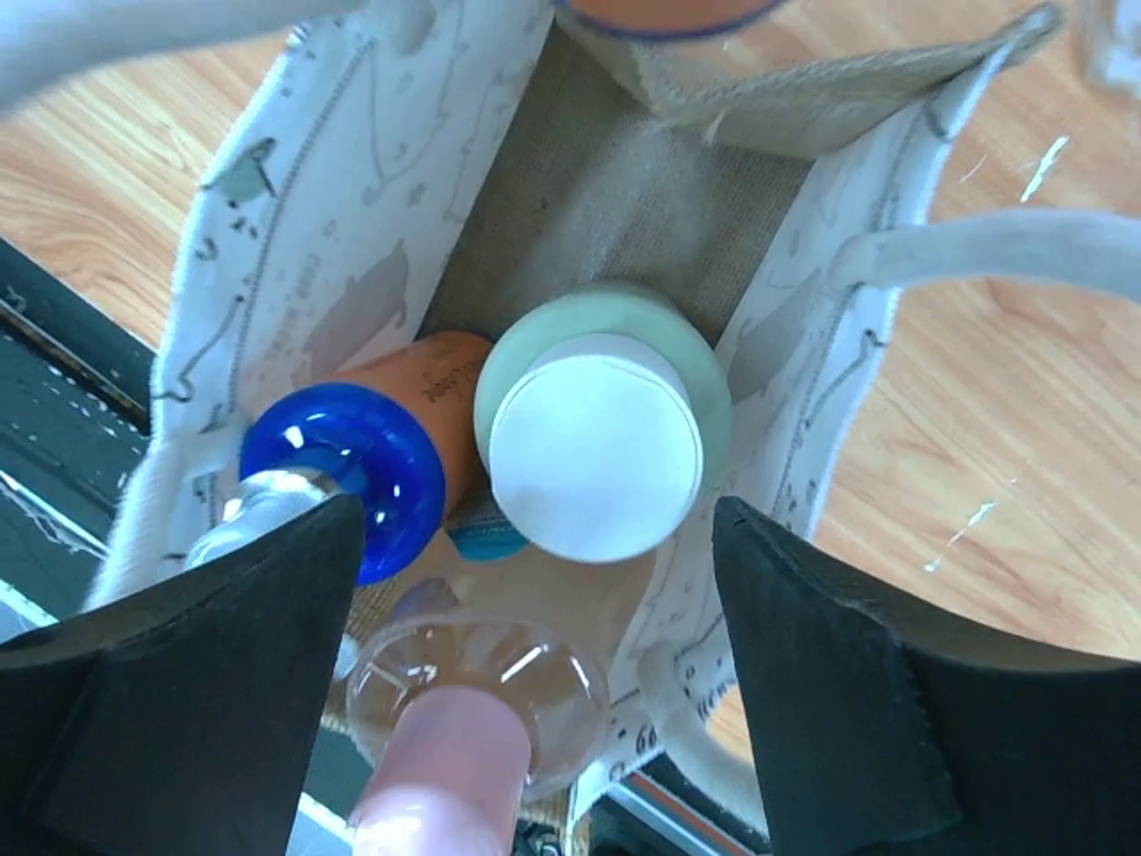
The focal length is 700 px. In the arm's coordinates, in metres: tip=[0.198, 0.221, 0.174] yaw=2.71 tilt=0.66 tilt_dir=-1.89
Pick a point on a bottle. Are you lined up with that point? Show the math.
Bottle: pixel (603, 409)
Going straight down, the gripper lands at: (538, 507)
Gap right in the image ~ 0.015 m
Gap up in the image ~ 0.022 m
Image right, in the arm's axes = (cos(yaw), sin(yaw)) = (cos(2.71), sin(2.71)) = (-0.908, 0.418)
Image up, in the arm's axes = (-sin(yaw), cos(yaw)) = (-0.418, -0.908)
Move = gap right * image right + gap up * image up = 0.015 * (-0.908, 0.418) + 0.022 * (-0.418, -0.908) = (-0.023, -0.014) m
Target = tip + move = (0.198, 0.221) + (-0.023, -0.014) = (0.175, 0.207) m
Length of the move = sqrt((-0.023)**2 + (-0.014)**2) = 0.027 m
Lined up (within 0.02 m)? 0.027 >= 0.02, so no
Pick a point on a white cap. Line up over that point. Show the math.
White cap: pixel (596, 459)
Going straight down, the gripper lands at: (538, 507)
Gap right in the image ~ 0.013 m
Gap up in the image ~ 0.012 m
Image right, in the arm's axes = (cos(yaw), sin(yaw)) = (cos(2.71), sin(2.71)) = (-0.908, 0.418)
Image up, in the arm's axes = (-sin(yaw), cos(yaw)) = (-0.418, -0.908)
Move = gap right * image right + gap up * image up = 0.013 * (-0.908, 0.418) + 0.012 * (-0.418, -0.908) = (-0.017, -0.005) m
Target = tip + move = (0.198, 0.221) + (-0.017, -0.005) = (0.181, 0.216) m
Length of the move = sqrt((-0.017)**2 + (-0.005)**2) = 0.018 m
Already lined up (within 0.02 m)? 0.018 < 0.02, so yes
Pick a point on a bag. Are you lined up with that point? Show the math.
Bag: pixel (405, 188)
Going straight down, the gripper lands at: (538, 507)
Gap right in the image ~ -0.053 m
Gap up in the image ~ 0.078 m
Image right, in the arm's axes = (cos(yaw), sin(yaw)) = (cos(2.71), sin(2.71)) = (-0.908, 0.418)
Image up, in the arm's axes = (-sin(yaw), cos(yaw)) = (-0.418, -0.908)
Move = gap right * image right + gap up * image up = -0.053 * (-0.908, 0.418) + 0.078 * (-0.418, -0.908) = (0.016, -0.093) m
Target = tip + move = (0.198, 0.221) + (0.016, -0.093) = (0.214, 0.128) m
Length of the move = sqrt(0.016**2 + (-0.093)**2) = 0.094 m
Lined up (within 0.02 m)? 0.094 >= 0.02, so no
